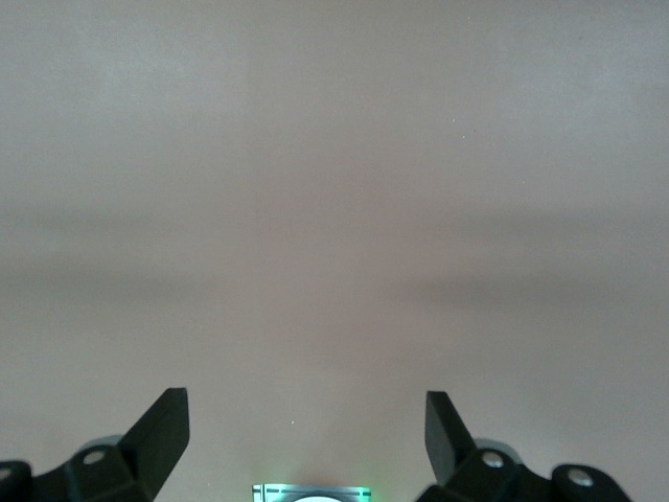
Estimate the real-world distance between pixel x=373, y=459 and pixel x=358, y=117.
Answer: 51.8 cm.
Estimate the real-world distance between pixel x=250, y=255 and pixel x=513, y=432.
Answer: 48.3 cm.
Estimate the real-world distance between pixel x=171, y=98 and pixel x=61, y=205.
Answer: 21.0 cm.
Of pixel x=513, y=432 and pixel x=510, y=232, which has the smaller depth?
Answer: Pixel x=510, y=232.
